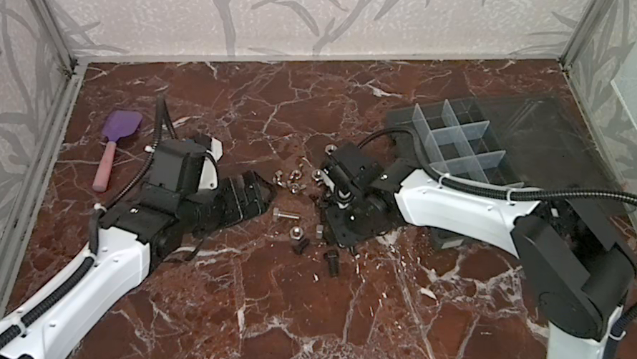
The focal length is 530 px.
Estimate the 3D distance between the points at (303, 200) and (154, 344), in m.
0.35
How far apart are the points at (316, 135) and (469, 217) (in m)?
0.55
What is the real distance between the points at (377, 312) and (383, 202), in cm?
28.3
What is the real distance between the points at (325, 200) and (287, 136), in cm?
17.8
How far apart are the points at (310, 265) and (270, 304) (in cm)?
9.8
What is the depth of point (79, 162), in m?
1.06
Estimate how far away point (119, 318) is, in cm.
86.5
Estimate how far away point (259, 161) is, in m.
1.07
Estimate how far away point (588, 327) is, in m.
0.50
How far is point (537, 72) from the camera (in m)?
1.23
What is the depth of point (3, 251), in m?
0.99
